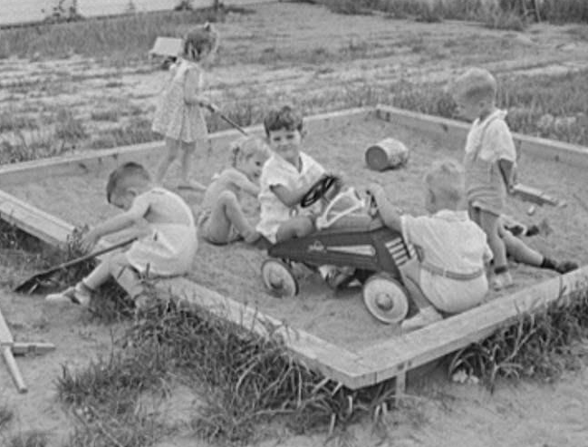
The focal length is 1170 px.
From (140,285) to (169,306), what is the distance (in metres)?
0.26

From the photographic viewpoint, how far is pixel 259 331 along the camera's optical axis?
478cm

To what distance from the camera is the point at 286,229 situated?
5647 millimetres

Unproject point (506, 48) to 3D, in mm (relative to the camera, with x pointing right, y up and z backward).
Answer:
(2932, 2407, -15921)

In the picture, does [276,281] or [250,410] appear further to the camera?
[276,281]

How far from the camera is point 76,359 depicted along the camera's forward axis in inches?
198

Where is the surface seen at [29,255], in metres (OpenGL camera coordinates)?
(-1.41, -0.17, -6.27)

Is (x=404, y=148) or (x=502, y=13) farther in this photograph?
(x=502, y=13)

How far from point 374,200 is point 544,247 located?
1.51 m

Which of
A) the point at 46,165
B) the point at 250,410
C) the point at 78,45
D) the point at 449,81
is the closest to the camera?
the point at 250,410

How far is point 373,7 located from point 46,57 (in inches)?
328

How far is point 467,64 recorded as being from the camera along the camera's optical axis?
14322 millimetres

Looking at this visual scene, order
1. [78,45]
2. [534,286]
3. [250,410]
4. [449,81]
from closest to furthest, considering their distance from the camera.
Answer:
[250,410] → [534,286] → [449,81] → [78,45]

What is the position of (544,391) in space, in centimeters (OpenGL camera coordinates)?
(102, -68, -476)

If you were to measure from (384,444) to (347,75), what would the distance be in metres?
9.21

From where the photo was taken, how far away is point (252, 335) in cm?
479

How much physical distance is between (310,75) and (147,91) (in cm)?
218

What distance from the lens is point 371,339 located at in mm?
5180

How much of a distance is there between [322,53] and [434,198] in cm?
985

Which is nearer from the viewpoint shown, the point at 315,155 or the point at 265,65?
the point at 315,155

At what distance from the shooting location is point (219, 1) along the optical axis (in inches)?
802

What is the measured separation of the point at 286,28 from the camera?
18.0 meters

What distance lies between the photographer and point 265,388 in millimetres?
4555
